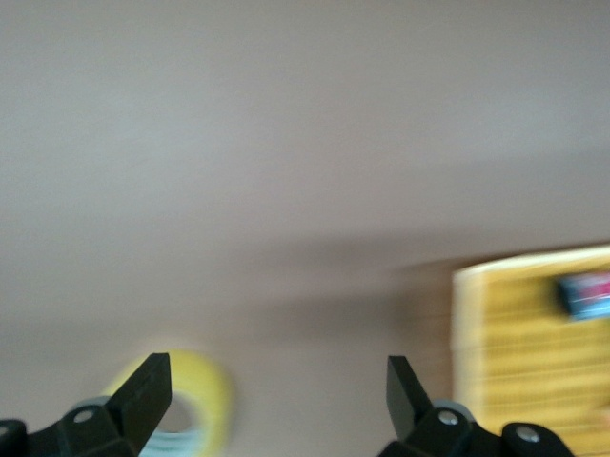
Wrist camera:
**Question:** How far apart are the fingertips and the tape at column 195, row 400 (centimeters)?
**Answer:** 24.0 centimeters away.

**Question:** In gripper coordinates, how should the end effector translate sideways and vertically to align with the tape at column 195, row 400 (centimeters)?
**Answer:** You'd move 9.6 centimeters left and 12.7 centimeters down.

